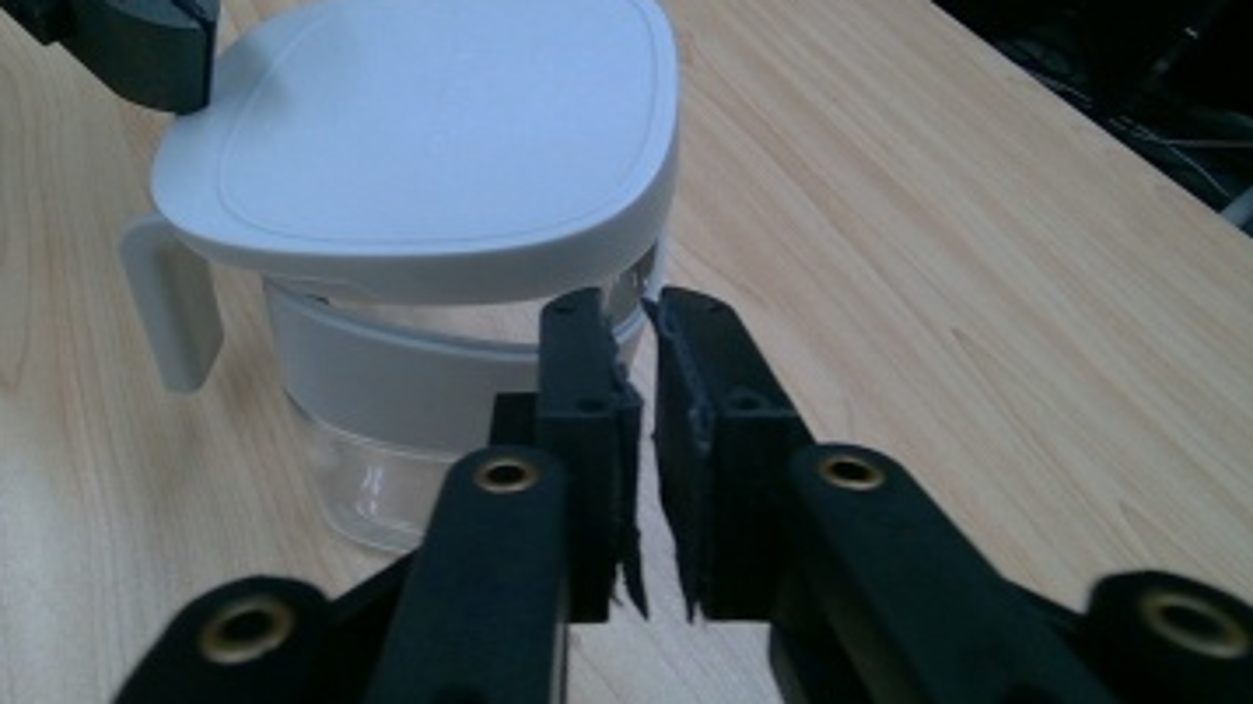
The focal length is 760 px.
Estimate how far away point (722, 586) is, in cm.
7.7
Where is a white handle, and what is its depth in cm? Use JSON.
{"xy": [166, 271], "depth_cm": 15.7}
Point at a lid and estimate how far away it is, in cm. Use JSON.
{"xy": [421, 159], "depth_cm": 12.7}
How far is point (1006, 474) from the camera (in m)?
0.25
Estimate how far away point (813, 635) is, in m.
0.07
